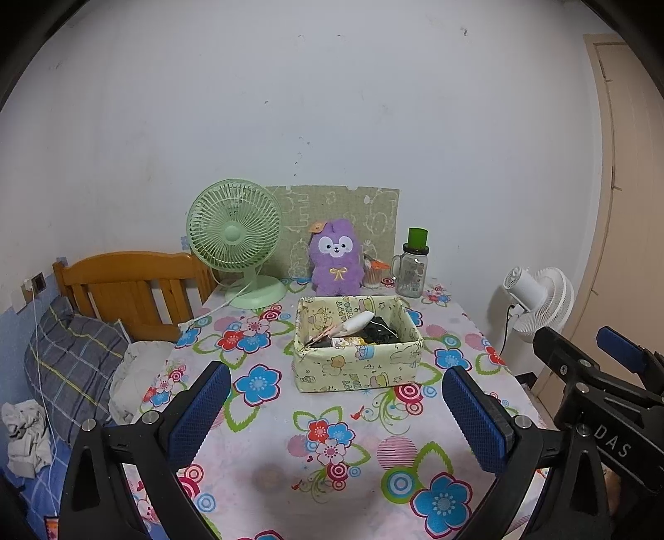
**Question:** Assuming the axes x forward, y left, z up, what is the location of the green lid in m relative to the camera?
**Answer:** [0.635, -0.213, 0.145]

